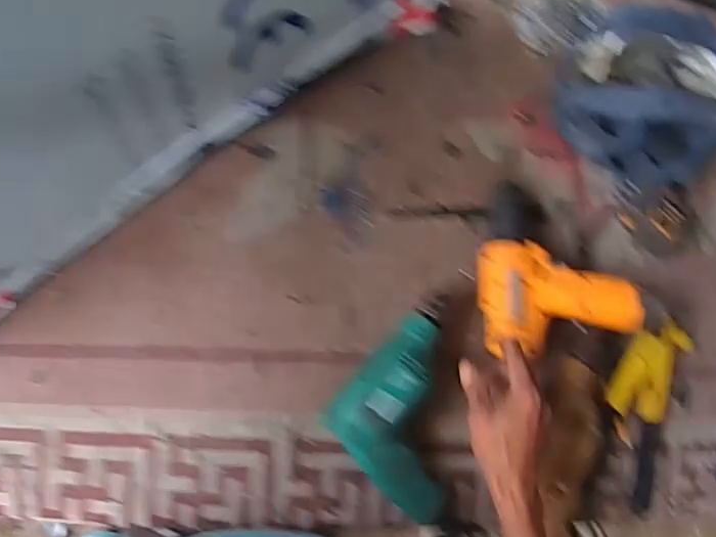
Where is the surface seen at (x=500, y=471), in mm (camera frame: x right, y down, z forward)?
(122, 160, 489)

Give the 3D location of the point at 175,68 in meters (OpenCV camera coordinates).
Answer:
(-0.150, -0.181, 0.519)

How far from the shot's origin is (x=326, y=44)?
0.638 meters

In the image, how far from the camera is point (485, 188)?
2.311 feet

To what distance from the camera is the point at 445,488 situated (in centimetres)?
61.9

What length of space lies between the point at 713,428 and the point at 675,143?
13.50 inches

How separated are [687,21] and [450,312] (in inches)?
21.59

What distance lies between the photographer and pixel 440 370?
0.616 meters

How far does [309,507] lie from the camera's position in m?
0.595

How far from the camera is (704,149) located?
680 millimetres

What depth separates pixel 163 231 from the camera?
2.113ft

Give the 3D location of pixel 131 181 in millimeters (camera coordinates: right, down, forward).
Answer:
(-223, -93, 602)

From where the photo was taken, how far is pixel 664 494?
65.8 centimetres

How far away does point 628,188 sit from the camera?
748 millimetres
